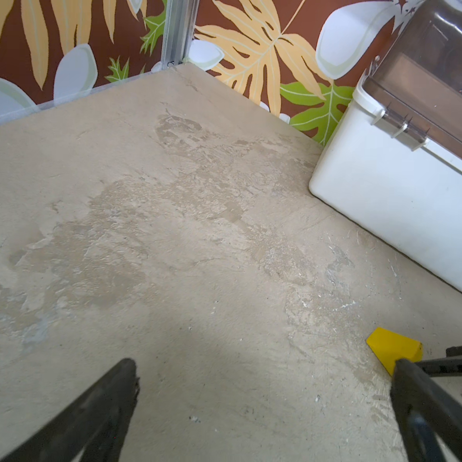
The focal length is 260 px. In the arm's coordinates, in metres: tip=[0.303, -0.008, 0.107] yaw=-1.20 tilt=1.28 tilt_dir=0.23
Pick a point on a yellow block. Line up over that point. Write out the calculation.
Yellow block: pixel (390, 345)
Spot straight below the gripper: (195, 430)
Gap right in the image ~ 0.167 m
Gap up in the image ~ 0.067 m
Image right, in the arm's axes = (cos(yaw), sin(yaw)) = (cos(-1.20), sin(-1.20)) = (0.362, -0.932)
Image up, in the arm's axes = (-sin(yaw), cos(yaw)) = (0.932, 0.362)
Move = gap right * image right + gap up * image up = 0.167 * (0.362, -0.932) + 0.067 * (0.932, 0.362) = (0.123, -0.131) m
Target = tip + move = (0.303, -0.008) + (0.123, -0.131) = (0.426, -0.139) m
Distance to move = sqrt(0.123**2 + (-0.131)**2) = 0.180 m
Lined up before the move (within 0.02 m)? 0.180 >= 0.02, so no
